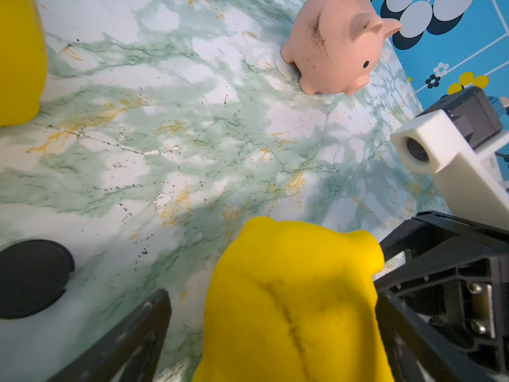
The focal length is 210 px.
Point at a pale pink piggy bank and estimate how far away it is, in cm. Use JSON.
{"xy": [340, 32], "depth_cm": 22.7}
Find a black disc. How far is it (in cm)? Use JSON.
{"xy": [22, 279], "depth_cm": 10.9}
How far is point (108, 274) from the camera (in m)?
0.131
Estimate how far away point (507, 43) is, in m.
0.458
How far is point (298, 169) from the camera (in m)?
0.245
